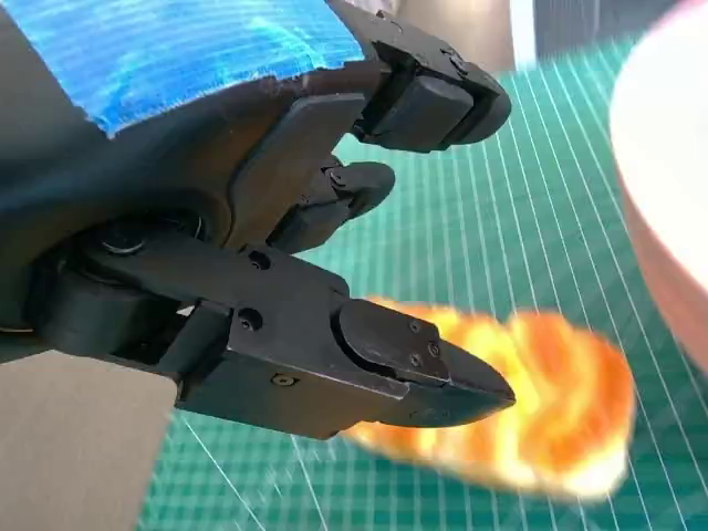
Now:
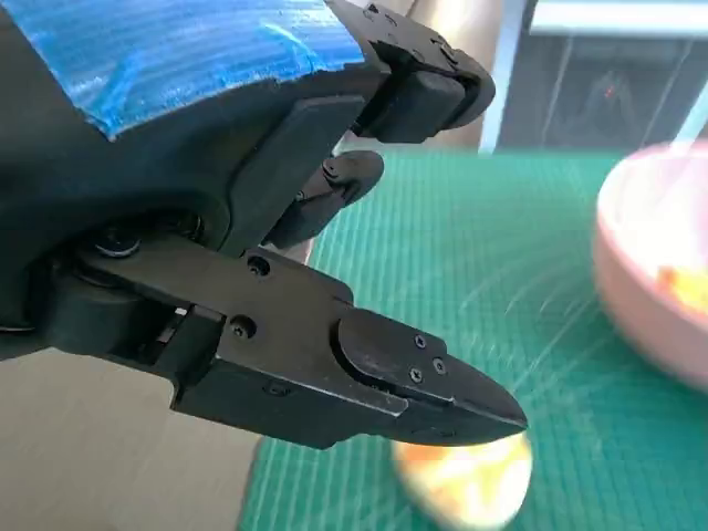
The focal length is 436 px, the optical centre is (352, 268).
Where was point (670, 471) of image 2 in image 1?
out of view
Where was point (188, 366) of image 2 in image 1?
on the gripper
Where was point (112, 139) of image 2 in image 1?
on the gripper
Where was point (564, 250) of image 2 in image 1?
[611, 207]
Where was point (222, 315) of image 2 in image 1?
on the gripper
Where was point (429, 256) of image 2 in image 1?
[384, 265]
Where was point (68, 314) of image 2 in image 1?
on the gripper
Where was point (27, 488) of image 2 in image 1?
out of view
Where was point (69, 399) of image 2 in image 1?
out of view
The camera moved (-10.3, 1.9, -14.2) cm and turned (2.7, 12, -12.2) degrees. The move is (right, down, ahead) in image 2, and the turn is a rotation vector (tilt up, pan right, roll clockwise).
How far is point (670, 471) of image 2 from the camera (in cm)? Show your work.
Same point in image 1: out of view, so can't triangulate
Depth by eye: about 25.6 cm
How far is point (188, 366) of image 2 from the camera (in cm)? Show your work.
Same point in image 1: it moves with the camera, so can't triangulate
Depth by eye: about 7.3 cm
